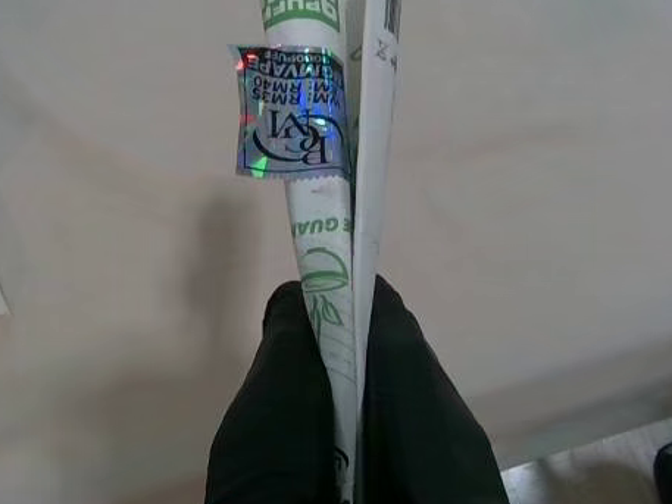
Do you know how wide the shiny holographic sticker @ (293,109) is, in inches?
approximately 0.6 inches
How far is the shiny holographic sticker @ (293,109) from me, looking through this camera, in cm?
approximately 8.0 centimeters
